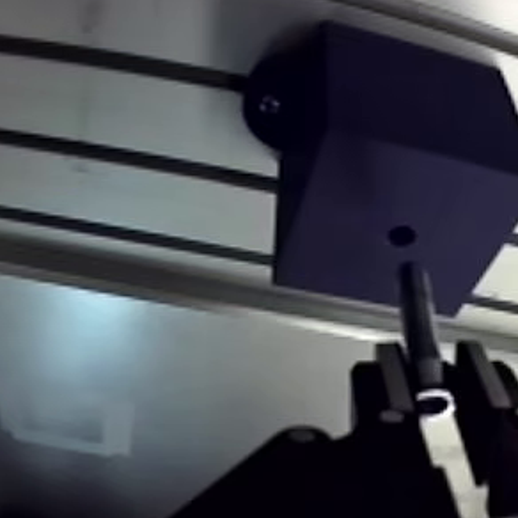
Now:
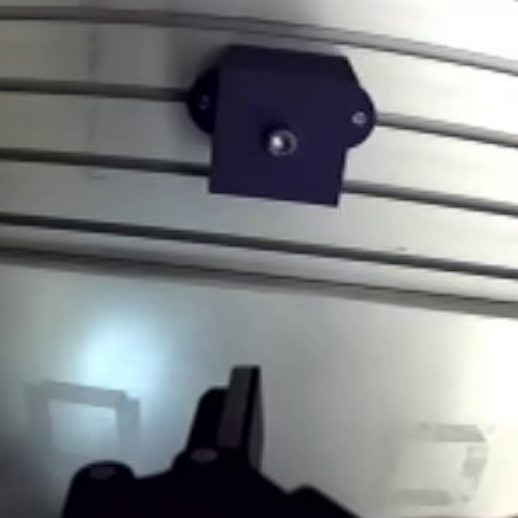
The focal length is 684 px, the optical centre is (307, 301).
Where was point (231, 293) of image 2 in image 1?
[265, 322]
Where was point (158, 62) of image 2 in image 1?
[199, 29]
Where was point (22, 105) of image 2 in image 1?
out of view
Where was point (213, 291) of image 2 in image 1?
[242, 319]
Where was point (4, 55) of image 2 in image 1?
out of view
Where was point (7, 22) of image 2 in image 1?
out of view
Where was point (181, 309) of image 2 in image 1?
[197, 331]
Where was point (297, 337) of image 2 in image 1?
[338, 368]
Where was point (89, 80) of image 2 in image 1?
[82, 43]
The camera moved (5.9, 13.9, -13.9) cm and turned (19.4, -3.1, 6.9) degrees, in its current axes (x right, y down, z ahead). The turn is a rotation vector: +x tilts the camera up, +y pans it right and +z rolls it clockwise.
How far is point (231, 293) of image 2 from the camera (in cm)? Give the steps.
Same point in image 1: (265, 322)
Lens distortion: small
Corrected for the turn = (265, 322) rotated by (-19.4, 3.1, -6.9) degrees = (318, 568)
Parallax in y = 568 - 293 = 275 px
Pixels from centre = 568 - 301 = 267 px
Depth = (focal length * move down - pixels from centre * move ahead) / parallax = (684 * 13.9 - 267 * (-13.9)) / 275 = (9507.6 - (-3711.3)) / 275 = 13218.9 / 275 = 48.1 cm
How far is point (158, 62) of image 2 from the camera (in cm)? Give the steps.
Same point in image 1: (199, 29)
Lens distortion: too large to triangulate
Depth ~ 40.5 cm
